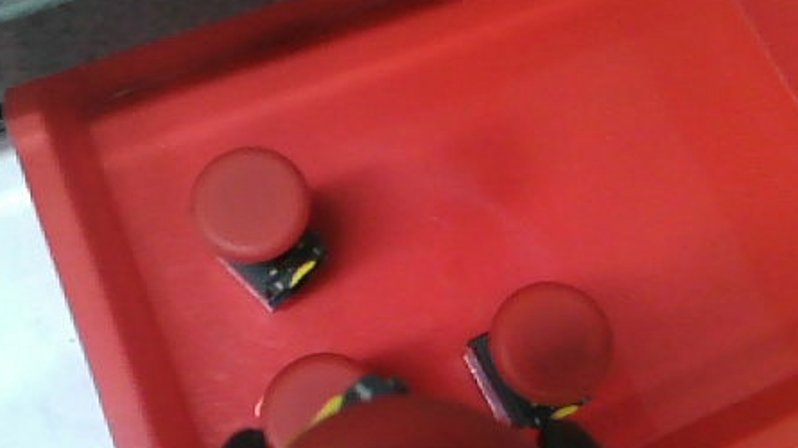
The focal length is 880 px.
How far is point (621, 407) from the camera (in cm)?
34.0
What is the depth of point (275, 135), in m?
0.369
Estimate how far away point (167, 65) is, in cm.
34.4
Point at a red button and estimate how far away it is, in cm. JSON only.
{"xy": [251, 194], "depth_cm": 28.0}
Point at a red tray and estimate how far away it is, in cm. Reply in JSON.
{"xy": [642, 112], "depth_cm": 38.0}
